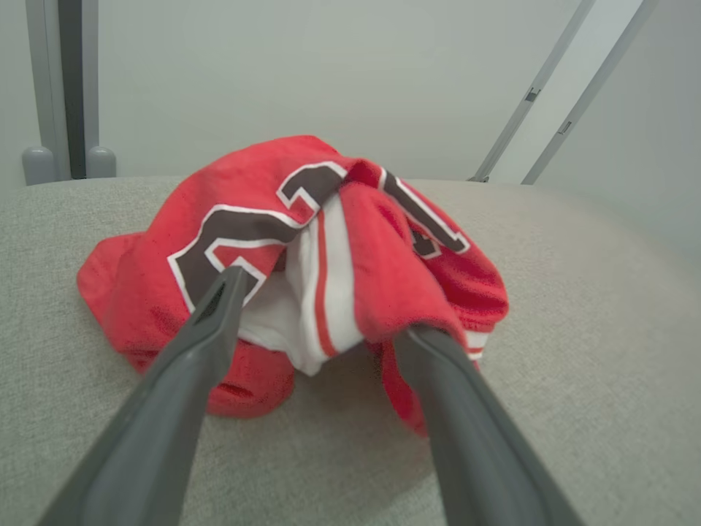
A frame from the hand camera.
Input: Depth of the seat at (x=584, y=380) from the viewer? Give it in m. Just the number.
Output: 0.249
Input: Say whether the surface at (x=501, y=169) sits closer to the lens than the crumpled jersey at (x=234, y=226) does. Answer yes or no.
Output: No.
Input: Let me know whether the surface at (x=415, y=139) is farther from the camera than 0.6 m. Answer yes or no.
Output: Yes.
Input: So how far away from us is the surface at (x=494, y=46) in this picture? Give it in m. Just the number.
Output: 0.882
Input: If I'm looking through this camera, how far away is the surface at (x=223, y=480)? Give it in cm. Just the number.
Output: 13.1
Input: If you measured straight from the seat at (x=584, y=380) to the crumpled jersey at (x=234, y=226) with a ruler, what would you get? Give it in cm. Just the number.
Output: 25.1
